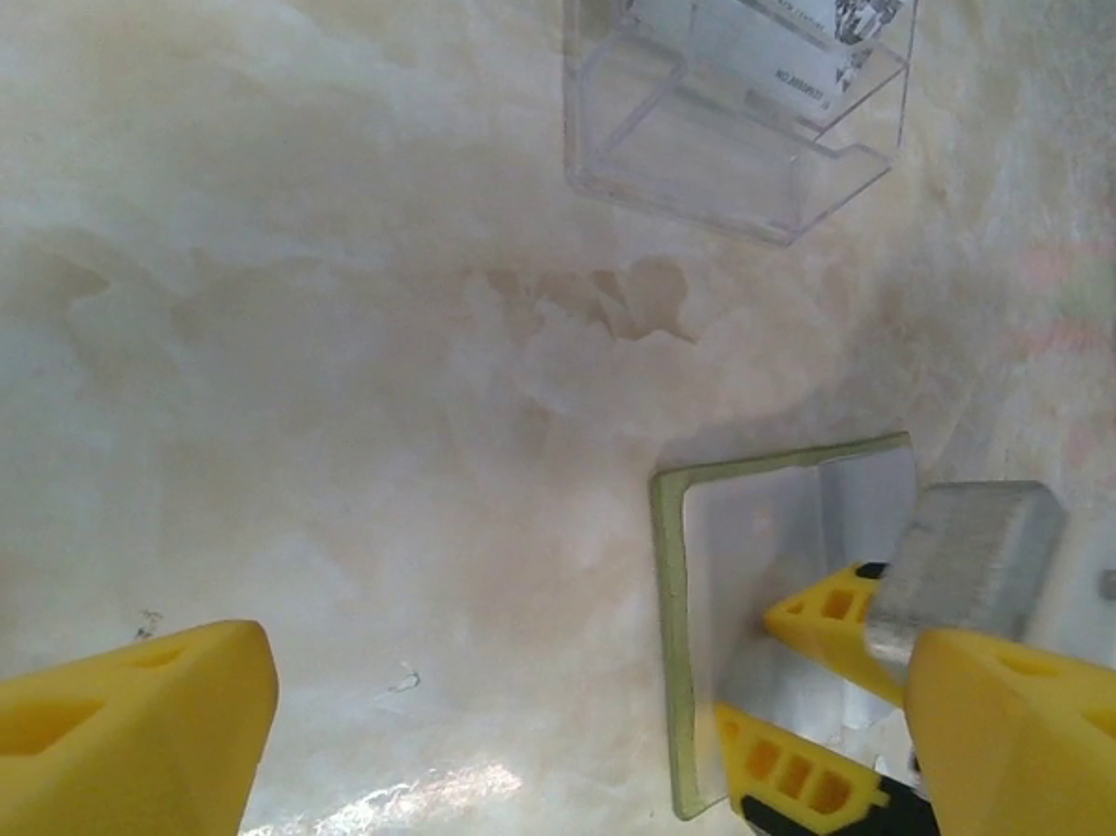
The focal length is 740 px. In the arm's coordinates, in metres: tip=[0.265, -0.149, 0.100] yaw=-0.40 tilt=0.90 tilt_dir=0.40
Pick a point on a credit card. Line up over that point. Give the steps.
Credit card: pixel (792, 19)
Where the gripper would land: (326, 594)
Offset right in the picture ≈ 0.119 m
Offset up in the picture ≈ 0.168 m
Picture right, in the arm's axes = (cos(yaw), sin(yaw)) = (cos(-0.40), sin(-0.40)) = (0.921, -0.389)
Picture up, in the arm's axes = (-sin(yaw), cos(yaw)) = (0.389, 0.921)
Move = offset right * picture right + offset up * picture up = 0.119 * (0.921, -0.389) + 0.168 * (0.389, 0.921) = (0.175, 0.108) m
New position = tip + move = (0.265, -0.149) + (0.175, 0.108) = (0.440, -0.041) m
Distance to move = sqrt(0.175^2 + 0.108^2) = 0.206 m
Lined up before moving (within 0.02 m)? 0.206 >= 0.02, so no
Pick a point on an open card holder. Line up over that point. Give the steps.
Open card holder: pixel (764, 539)
Where the gripper would land: (326, 594)
Offset right in the picture ≈ 0.144 m
Offset up in the picture ≈ 0.008 m
Picture right, in the arm's axes = (cos(yaw), sin(yaw)) = (cos(-0.40), sin(-0.40)) = (0.921, -0.389)
Picture up, in the arm's axes = (-sin(yaw), cos(yaw)) = (0.389, 0.921)
Move = offset right * picture right + offset up * picture up = 0.144 * (0.921, -0.389) + 0.008 * (0.389, 0.921) = (0.136, -0.049) m
New position = tip + move = (0.265, -0.149) + (0.136, -0.049) = (0.401, -0.198) m
Distance to move = sqrt(0.136^2 + (-0.049)^2) = 0.145 m
Lined up before moving (within 0.02 m)? 0.145 >= 0.02, so no
